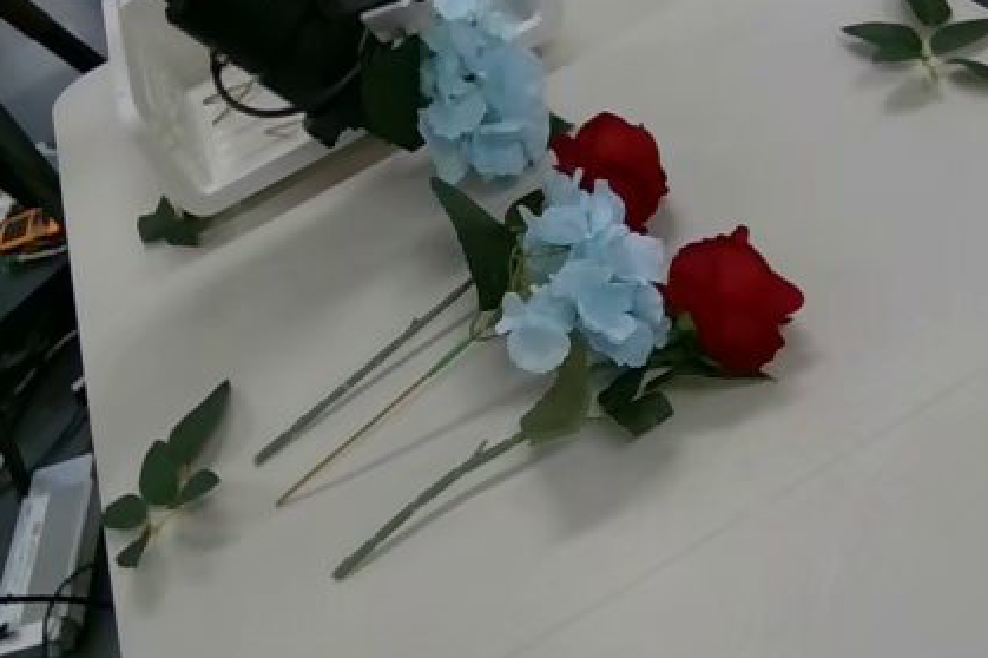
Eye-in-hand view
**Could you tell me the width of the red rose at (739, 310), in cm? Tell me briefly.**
The true width of the red rose at (739, 310) is 7.6 cm.

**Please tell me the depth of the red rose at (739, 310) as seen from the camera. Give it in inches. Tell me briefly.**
The estimated depth of the red rose at (739, 310) from the camera is 20.1 in.

